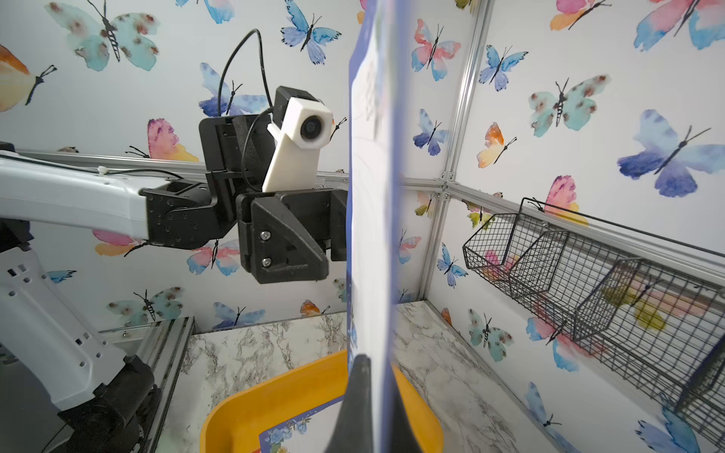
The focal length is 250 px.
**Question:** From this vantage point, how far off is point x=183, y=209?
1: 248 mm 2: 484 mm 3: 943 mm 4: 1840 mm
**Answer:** 1

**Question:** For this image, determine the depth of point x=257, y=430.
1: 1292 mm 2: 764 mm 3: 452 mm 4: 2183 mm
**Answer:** 3

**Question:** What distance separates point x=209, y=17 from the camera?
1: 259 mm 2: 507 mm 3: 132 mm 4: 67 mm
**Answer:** 2

